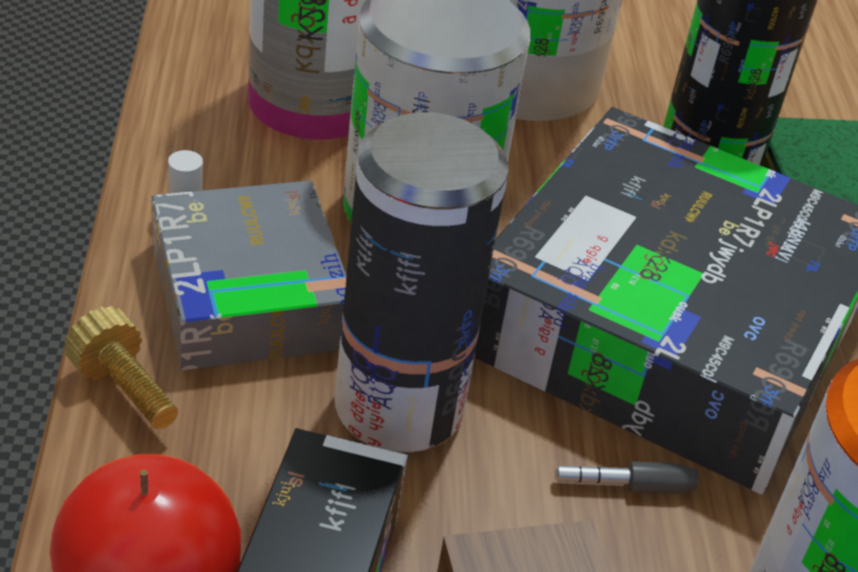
From the camera, how far is the bolt located at (114, 357)? A rough figure will do. Use a full sentence. Along the camera's viewing axis, the bolt located at (114, 357) is 56 centimetres out.
Is the separation between point (498, 258) and the camera under 100 centimetres? Return a boolean. true
How far are the can located at (416, 278) and point (115, 235) from each other? A rough figure will do. Use a full sentence. Taking depth into account, the can located at (416, 278) and point (115, 235) are 20 centimetres apart.
What distance separates the can located at (416, 278) from the camera? A rough figure will do. Use a full sentence. From the lens, the can located at (416, 278) is about 50 centimetres away.
i need the depth for the box located at (248, 273)
A rough figure will do. Use a full sentence. The box located at (248, 273) sits 59 centimetres from the camera.
Camera distance of point (485, 21)? A rough figure will do. Use a full sentence. From where the picture was taken, point (485, 21) is about 60 centimetres away.
